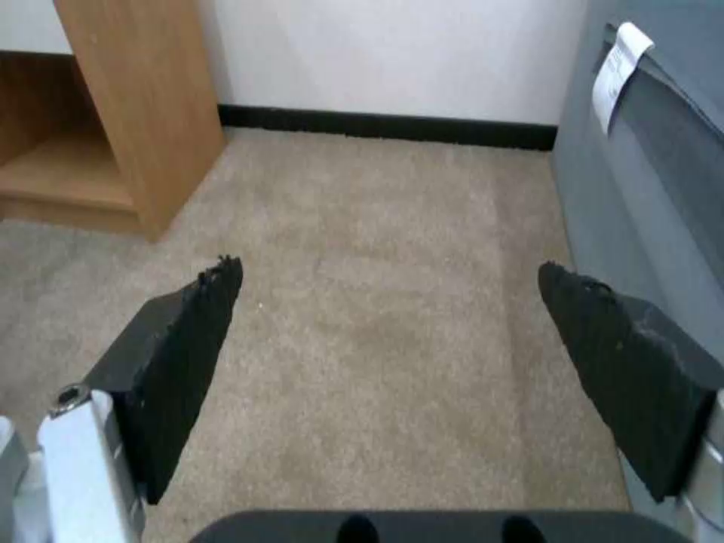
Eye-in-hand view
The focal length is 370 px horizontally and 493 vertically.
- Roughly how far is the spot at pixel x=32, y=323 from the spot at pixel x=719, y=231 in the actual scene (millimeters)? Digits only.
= 923
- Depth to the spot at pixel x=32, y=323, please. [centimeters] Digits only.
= 62.6
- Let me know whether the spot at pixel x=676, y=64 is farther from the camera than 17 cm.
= Yes
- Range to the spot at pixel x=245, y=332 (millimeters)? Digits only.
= 595
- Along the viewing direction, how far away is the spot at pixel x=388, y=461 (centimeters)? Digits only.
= 46.1
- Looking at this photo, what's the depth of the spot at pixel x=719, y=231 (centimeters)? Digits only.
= 29.9
